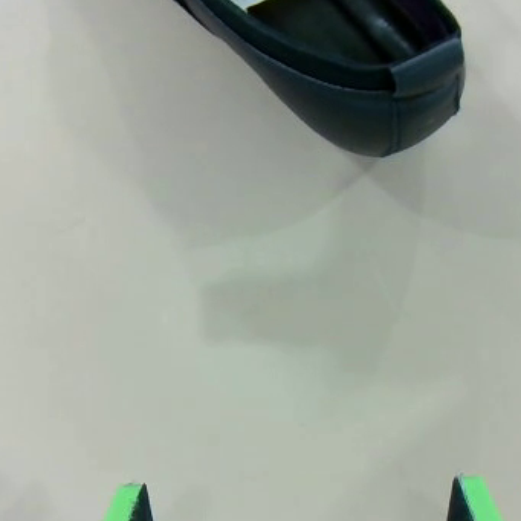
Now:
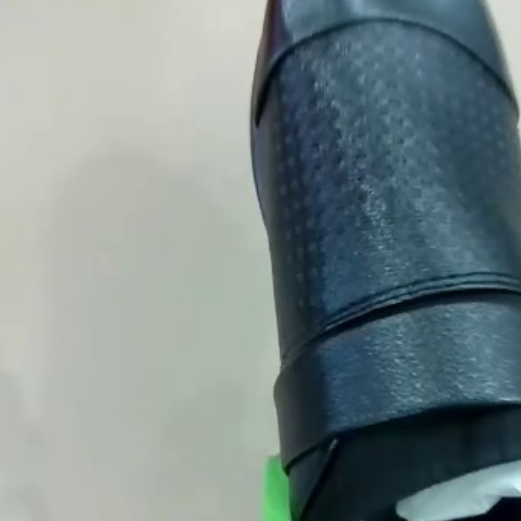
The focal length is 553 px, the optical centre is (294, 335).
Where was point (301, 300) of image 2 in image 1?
moved
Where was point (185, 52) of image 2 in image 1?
out of view
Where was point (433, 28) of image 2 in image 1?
out of view
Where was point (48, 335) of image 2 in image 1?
out of view
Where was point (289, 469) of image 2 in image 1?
on the gripper
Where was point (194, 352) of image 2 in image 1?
out of view
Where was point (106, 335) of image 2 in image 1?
out of view
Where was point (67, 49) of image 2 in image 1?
out of view
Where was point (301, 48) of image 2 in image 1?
out of view
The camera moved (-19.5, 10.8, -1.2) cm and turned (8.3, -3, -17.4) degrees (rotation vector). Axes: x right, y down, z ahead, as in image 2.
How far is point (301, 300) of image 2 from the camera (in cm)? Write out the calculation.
Match in image 1: it moved, so can't triangulate
Depth by eye ≈ 11.8 cm
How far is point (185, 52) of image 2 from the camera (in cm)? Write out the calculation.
Match in image 1: out of view, so can't triangulate
Depth by eye ≈ 30.2 cm
